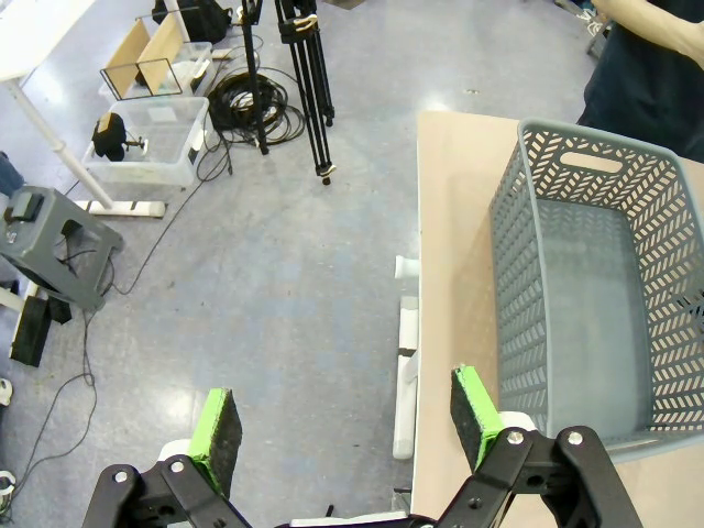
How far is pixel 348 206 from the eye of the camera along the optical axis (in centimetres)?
143.8

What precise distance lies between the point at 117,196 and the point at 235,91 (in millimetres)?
718

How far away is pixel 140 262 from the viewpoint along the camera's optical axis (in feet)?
4.488

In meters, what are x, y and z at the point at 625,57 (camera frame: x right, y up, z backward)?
(0.525, 0.403, -0.554)

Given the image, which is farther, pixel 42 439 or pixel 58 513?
pixel 42 439

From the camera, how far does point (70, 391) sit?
1.175 m

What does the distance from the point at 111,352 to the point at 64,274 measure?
33.3cm

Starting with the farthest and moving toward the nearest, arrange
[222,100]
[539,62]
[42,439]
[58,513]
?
[539,62], [222,100], [42,439], [58,513]

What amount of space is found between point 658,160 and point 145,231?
157.6 cm

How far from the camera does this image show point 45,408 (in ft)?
3.745

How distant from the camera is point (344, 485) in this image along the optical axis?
1090mm

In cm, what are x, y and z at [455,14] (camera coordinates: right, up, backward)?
(60.4, 145.9, -191.6)

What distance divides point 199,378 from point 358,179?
0.913 metres

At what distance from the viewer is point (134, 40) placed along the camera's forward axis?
1.445 metres

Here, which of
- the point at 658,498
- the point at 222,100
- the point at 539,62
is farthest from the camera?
the point at 539,62

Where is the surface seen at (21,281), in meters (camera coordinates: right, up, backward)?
(-1.473, -0.059, -1.338)

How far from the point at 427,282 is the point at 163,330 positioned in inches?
45.18

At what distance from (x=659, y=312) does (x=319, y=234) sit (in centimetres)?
115.0

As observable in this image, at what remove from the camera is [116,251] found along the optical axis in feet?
4.559

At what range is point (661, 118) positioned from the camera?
0.566m

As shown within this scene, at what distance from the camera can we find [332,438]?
45.13 inches

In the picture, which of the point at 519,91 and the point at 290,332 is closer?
the point at 290,332
